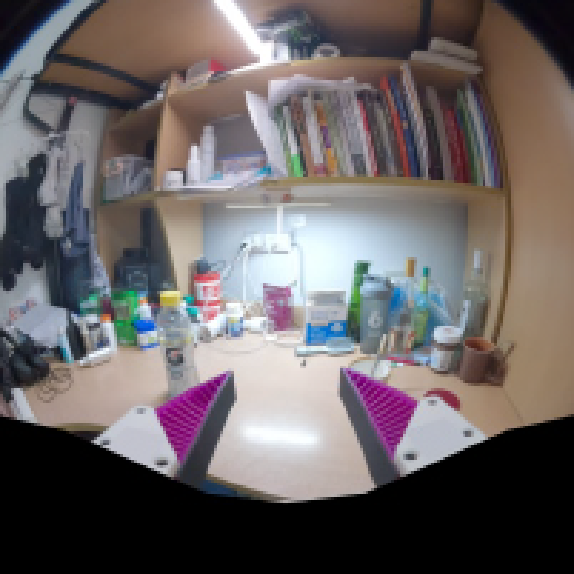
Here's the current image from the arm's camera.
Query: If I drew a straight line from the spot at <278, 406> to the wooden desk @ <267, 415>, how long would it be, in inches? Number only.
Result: 1.4
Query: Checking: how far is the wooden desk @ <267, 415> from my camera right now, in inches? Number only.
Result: 17.5
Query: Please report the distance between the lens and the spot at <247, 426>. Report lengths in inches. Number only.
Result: 16.1
